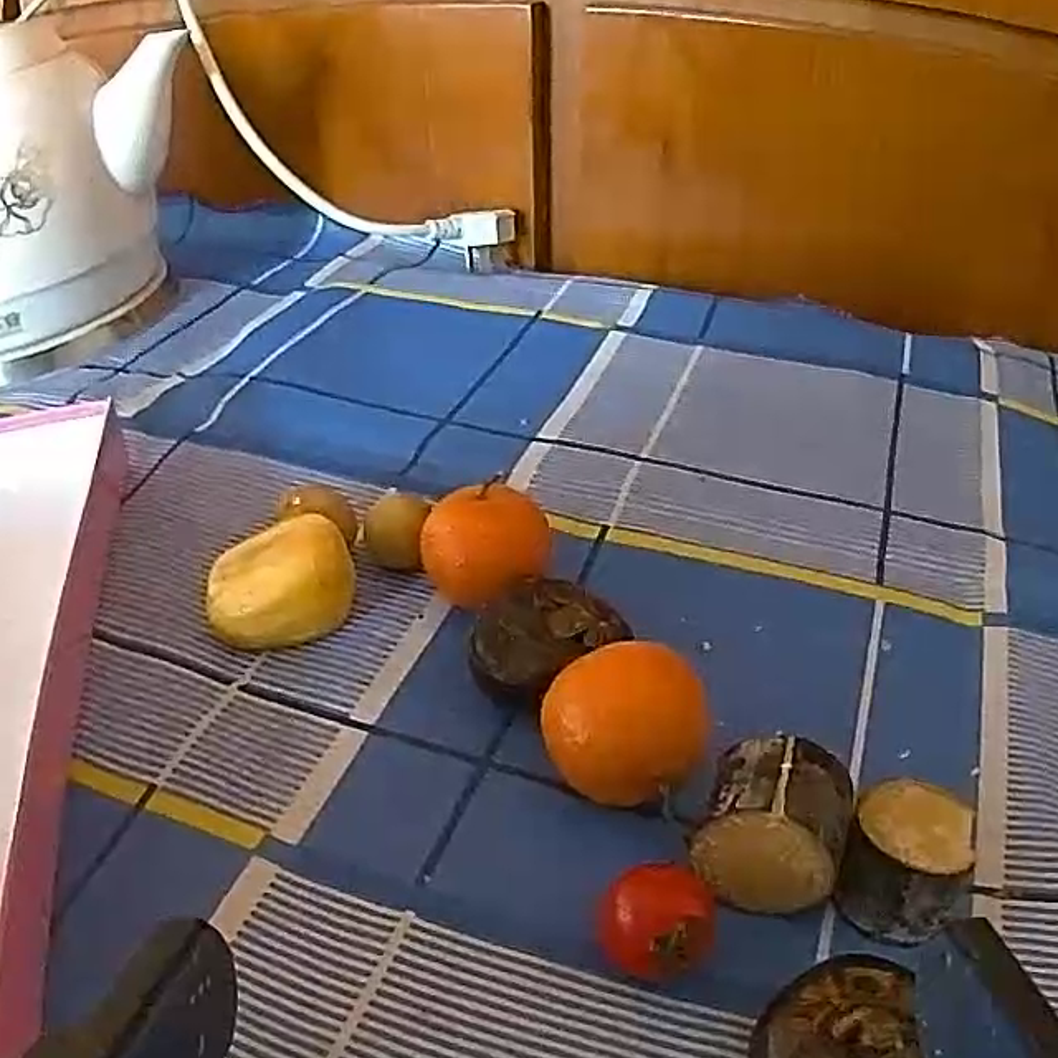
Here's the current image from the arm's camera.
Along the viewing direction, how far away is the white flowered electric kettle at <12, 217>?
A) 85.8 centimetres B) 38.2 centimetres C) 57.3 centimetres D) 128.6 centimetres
B
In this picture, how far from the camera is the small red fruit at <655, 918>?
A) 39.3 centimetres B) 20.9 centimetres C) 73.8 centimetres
B
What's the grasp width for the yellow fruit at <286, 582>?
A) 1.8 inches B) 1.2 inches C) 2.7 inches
A
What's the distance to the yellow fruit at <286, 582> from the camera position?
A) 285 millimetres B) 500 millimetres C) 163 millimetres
A
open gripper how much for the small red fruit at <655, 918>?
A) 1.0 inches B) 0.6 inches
A
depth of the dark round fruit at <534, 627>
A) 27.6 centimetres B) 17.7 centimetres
A
